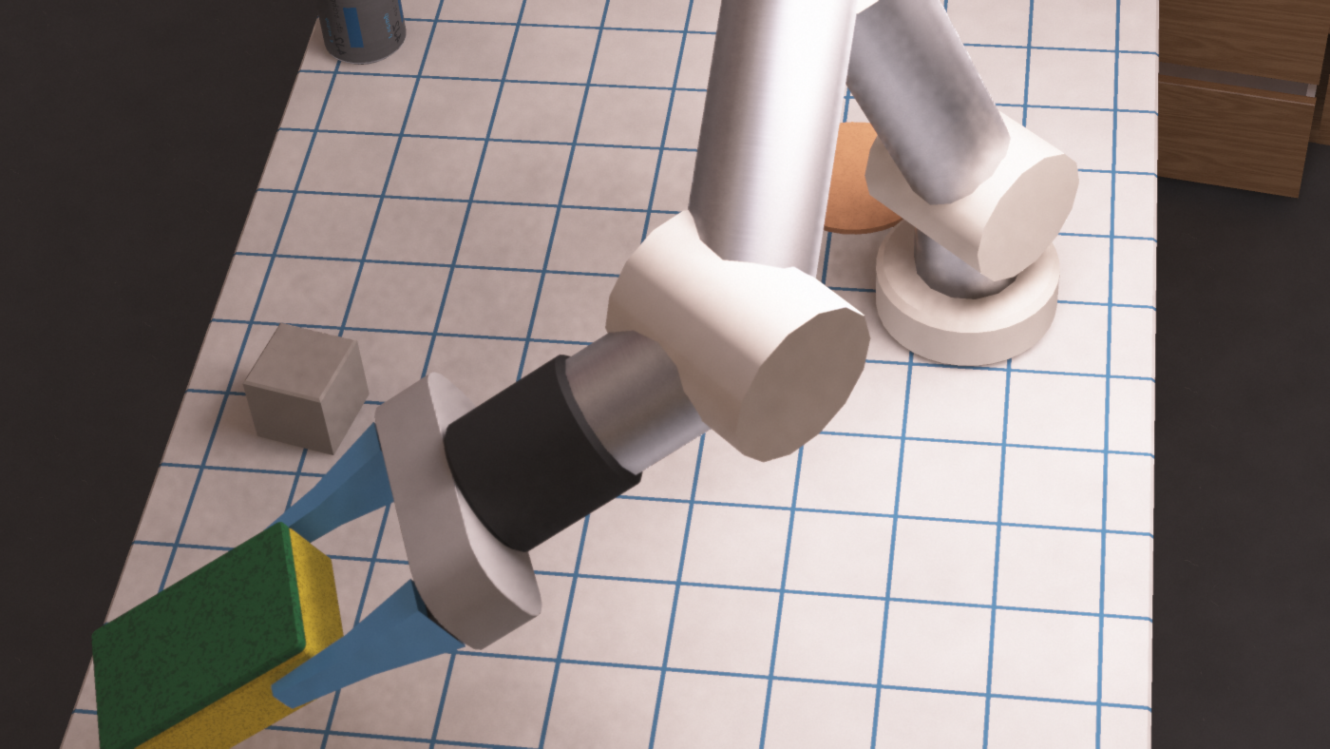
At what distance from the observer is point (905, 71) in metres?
1.187

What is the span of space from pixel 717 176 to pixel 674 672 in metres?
0.307

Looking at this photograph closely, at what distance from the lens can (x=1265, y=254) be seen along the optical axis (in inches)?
95.93

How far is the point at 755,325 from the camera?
1026 mm

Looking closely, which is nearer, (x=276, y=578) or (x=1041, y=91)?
(x=276, y=578)

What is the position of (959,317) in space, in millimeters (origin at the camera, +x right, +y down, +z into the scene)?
(161, -31, 1358)

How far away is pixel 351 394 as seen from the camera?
1.369m

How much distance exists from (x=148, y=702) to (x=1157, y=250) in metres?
1.539

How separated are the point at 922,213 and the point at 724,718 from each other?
0.958 feet

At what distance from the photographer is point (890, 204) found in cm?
134.7

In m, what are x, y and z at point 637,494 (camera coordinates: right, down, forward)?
(-0.015, 0.065, 1.334)

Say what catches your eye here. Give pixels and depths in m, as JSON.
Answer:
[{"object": "block", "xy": [306, 388], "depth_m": 1.336}]

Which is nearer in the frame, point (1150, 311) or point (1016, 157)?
point (1016, 157)

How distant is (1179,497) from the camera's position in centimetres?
224.2

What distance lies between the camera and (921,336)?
1372 millimetres

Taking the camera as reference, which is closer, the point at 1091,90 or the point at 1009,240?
the point at 1009,240

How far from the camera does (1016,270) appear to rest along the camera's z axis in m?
1.341
